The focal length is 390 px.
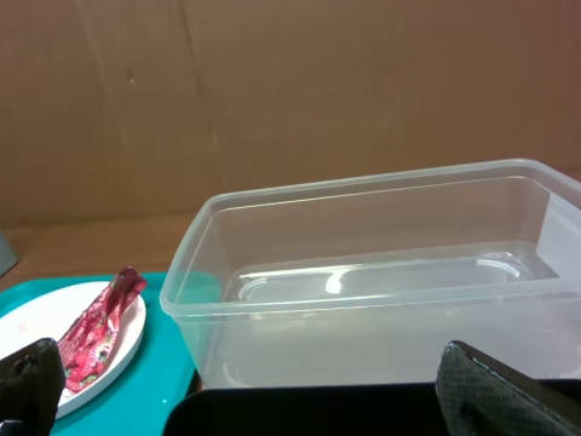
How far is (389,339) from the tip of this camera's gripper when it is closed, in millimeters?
182

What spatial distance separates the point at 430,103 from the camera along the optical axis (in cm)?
56.7

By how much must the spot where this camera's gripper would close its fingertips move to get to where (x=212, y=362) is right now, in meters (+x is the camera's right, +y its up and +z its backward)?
(-0.046, -0.069, -0.183)

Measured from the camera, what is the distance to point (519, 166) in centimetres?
38.1

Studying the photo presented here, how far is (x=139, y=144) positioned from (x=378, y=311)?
500 mm

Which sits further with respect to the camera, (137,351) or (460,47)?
(460,47)

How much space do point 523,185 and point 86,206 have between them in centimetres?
64.1

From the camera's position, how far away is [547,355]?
263mm

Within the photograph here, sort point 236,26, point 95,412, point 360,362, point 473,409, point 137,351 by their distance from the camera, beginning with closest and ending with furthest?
point 473,409 → point 360,362 → point 95,412 → point 137,351 → point 236,26

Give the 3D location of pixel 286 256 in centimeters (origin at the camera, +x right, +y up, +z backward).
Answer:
(-0.6, -4.3, -44.3)

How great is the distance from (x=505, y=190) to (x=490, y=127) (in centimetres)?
22.5

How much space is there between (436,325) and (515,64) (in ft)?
1.46

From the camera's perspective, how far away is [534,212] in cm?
37.9

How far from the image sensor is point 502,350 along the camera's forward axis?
263 mm

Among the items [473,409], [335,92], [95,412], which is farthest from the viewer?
[335,92]

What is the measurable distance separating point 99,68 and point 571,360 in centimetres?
62.6

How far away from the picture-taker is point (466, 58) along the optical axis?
54.0 cm

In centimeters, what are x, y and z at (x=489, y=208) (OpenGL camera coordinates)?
(19.3, 0.9, -40.5)

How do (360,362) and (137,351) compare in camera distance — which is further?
(137,351)

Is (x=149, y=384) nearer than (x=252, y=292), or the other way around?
(x=149, y=384)

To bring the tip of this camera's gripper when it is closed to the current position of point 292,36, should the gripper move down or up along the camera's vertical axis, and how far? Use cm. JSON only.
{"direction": "up", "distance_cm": 27.9}

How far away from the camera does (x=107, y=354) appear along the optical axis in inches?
13.44

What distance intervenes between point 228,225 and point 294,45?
28.2 cm

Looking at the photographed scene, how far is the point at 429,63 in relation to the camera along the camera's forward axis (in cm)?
54.3

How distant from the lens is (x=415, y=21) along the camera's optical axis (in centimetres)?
52.1

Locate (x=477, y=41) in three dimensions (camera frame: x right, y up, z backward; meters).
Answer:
(0.239, 0.227, -0.530)

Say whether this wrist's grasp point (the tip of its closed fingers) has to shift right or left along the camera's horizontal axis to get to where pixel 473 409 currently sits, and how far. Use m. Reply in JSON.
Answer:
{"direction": "right", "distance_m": 0.048}
